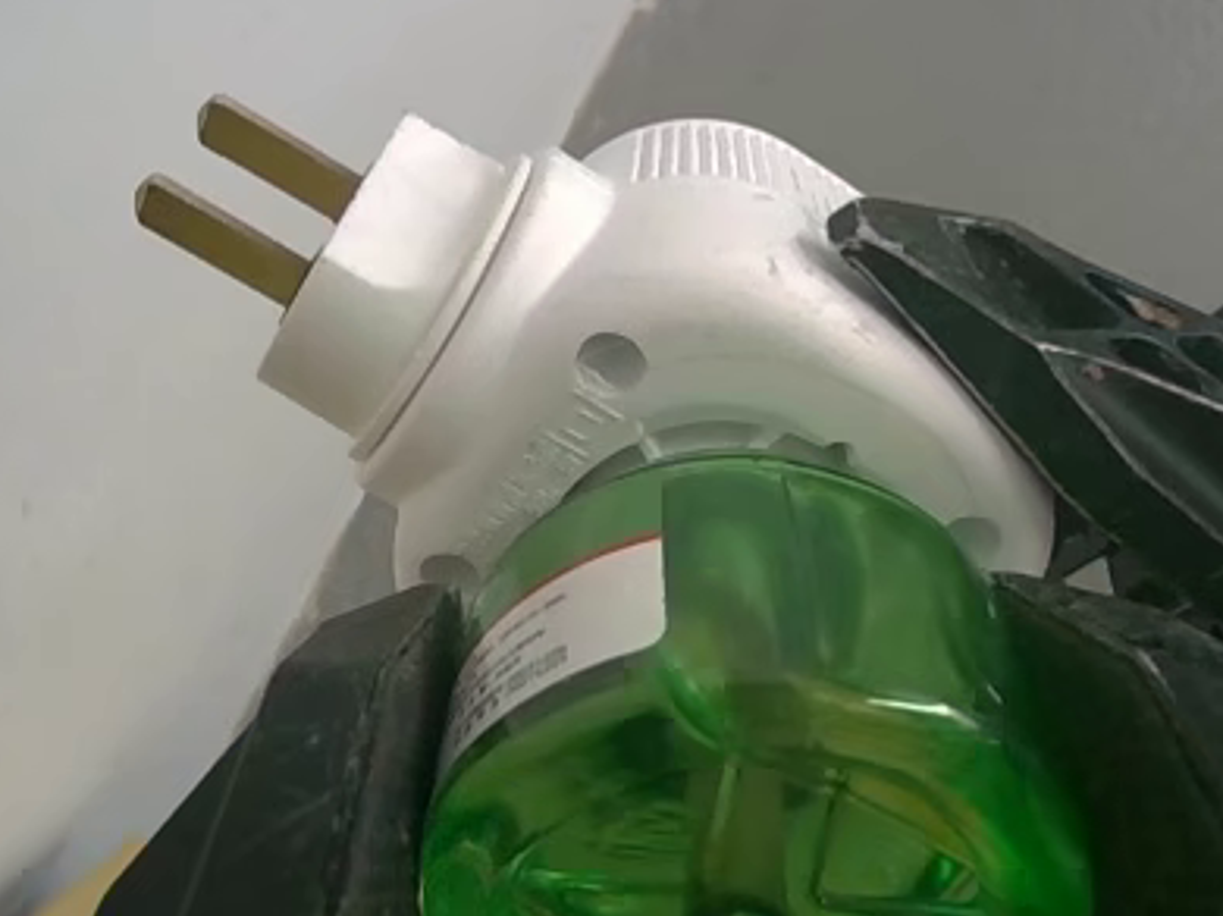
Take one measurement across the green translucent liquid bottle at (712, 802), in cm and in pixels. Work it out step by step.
Actual span ≈ 3.9 cm
Opposite edges: (423, 908), (1001, 698)
Apparent span = √((1001 − 423)² + (908 − 698)²) = 615 px
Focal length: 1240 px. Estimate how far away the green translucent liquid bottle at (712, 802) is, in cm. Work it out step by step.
Distance = focal length × actual span / apparent span = 1240 × 3.9 / 615 = 7.9 cm
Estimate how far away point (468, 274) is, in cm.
10.1
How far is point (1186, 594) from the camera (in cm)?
10.3
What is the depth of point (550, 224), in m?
0.103
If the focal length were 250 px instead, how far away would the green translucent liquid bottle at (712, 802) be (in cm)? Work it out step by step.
Distance = focal length × actual span / apparent span = 250 × 3.9 / 615 = 1.6 cm
